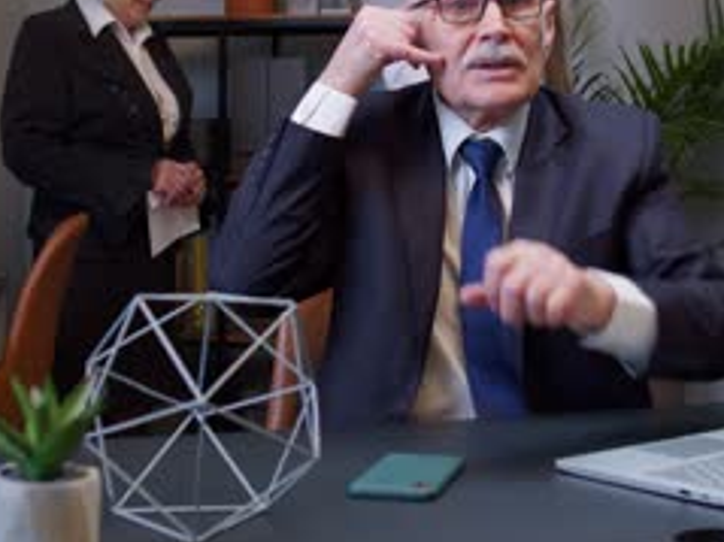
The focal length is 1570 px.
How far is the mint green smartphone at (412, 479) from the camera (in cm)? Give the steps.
Opposite edges: (347, 493), (463, 460)
Physical size parallel to the image plane ~ 10.2 cm
Size in pixels = sqrt((463 - 347)**2 + (493 - 460)**2) = 121 px
Distance from the camera = focal length * physical size / size in pixels = 1570 * 10.2 / 121 = 132.3 cm
